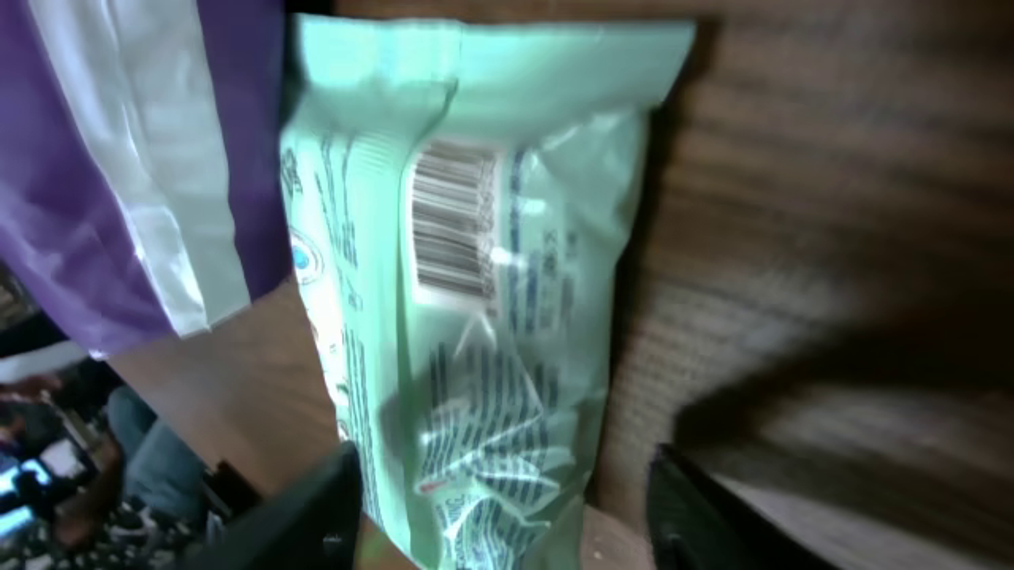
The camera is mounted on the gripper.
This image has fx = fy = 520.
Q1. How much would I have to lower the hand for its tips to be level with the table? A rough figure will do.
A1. 1 inch

